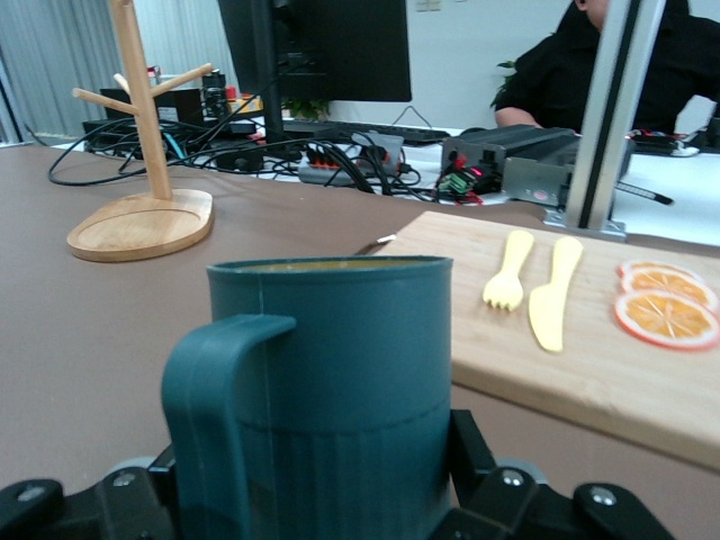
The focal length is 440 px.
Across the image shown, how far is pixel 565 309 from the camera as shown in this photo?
29.2 centimetres

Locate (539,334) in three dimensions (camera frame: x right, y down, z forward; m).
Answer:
(0.107, 0.036, 0.264)

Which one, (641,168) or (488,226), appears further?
(641,168)

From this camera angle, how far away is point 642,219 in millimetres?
532

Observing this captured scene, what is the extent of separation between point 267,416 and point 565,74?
59.32 inches

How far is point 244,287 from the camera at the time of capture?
0.10 meters

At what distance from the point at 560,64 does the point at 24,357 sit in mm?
1487

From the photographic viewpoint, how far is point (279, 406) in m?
0.10

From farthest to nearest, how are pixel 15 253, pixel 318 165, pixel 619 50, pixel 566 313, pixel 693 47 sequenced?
pixel 693 47 → pixel 318 165 → pixel 15 253 → pixel 619 50 → pixel 566 313

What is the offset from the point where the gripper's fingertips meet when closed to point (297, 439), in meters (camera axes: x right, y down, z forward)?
(-0.006, -0.023, -0.060)

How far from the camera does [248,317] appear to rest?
0.10 metres

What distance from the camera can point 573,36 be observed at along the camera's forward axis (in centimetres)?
128.6

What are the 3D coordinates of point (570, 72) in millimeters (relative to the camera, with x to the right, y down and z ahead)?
(624, -609, 1301)

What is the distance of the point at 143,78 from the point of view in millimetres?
499

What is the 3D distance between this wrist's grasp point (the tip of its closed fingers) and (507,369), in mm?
117

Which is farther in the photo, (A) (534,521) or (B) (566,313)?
(B) (566,313)

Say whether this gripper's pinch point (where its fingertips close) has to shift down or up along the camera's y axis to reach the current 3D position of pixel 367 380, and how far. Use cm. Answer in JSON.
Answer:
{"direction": "up", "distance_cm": 3.7}

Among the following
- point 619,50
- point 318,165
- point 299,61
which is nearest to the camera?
point 619,50

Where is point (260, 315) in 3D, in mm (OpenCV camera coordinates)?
(-24, 9, 100)

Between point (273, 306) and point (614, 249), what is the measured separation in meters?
0.37

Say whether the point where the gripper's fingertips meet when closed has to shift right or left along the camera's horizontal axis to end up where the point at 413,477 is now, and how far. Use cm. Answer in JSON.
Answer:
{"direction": "right", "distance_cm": 2.4}

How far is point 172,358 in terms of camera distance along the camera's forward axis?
3.54 inches

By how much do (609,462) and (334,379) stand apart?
168mm

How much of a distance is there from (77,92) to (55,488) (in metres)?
0.46

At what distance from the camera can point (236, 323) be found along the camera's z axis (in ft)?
0.32

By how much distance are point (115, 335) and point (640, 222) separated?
22.20 inches

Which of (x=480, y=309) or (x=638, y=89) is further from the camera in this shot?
(x=638, y=89)
